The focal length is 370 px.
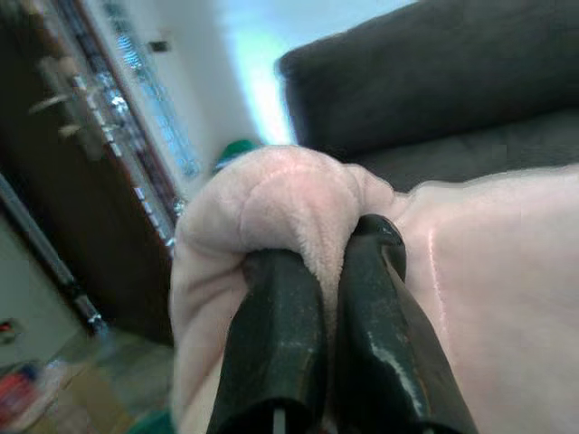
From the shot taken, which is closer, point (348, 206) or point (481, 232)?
point (348, 206)

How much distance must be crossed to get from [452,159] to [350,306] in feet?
1.895

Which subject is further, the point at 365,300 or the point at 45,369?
the point at 45,369

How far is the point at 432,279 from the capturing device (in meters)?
0.099

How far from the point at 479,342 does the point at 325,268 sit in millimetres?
49

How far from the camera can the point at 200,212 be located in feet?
0.299

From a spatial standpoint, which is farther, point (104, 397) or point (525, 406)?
point (104, 397)

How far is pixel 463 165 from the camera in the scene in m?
0.569

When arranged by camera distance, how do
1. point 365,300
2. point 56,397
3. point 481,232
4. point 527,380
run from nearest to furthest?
1. point 365,300
2. point 527,380
3. point 481,232
4. point 56,397

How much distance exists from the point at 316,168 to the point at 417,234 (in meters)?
0.043

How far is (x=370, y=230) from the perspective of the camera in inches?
3.24

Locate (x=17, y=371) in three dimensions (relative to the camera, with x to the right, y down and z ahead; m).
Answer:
(-0.637, 0.371, 0.851)

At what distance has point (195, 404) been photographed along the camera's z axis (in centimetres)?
10.6

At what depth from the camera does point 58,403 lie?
82.2cm

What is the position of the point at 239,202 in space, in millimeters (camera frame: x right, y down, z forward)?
(-11, -2, 80)

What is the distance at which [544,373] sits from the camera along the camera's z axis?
8.2 centimetres

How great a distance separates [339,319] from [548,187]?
0.084 metres

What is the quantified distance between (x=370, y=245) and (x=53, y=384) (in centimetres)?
103.6

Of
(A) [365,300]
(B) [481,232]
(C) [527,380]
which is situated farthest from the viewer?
(B) [481,232]

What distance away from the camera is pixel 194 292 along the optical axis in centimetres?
10.8

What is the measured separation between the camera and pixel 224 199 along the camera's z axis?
83 mm

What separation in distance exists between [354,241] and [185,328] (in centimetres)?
6.4

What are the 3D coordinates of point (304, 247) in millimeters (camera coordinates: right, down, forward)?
(3, 7, 70)
